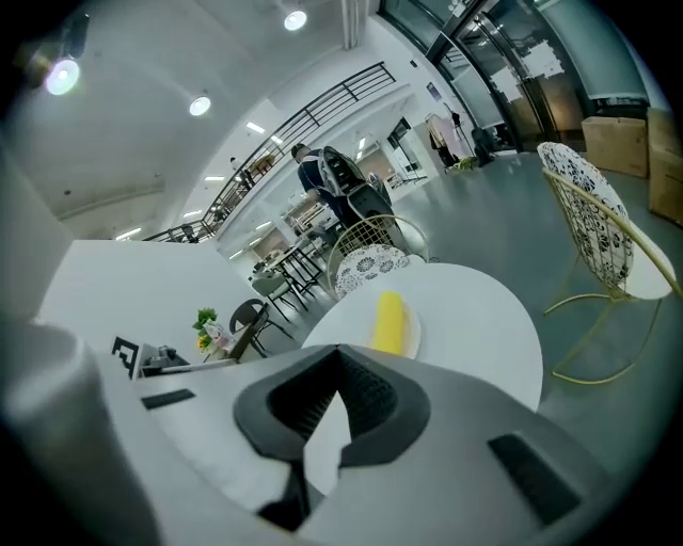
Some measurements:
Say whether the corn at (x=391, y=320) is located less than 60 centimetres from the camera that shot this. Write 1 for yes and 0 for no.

1

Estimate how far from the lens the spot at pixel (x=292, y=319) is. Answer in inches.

Maybe 95.3 inches.

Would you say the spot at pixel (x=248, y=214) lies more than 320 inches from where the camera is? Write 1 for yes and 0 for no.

0

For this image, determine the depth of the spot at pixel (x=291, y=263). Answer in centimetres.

The depth is 308.0 centimetres.

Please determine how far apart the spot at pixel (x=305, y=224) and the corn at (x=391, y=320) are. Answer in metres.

About 4.723 metres, straight-line.

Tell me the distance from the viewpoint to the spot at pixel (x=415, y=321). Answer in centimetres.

The depth is 28.5 centimetres.

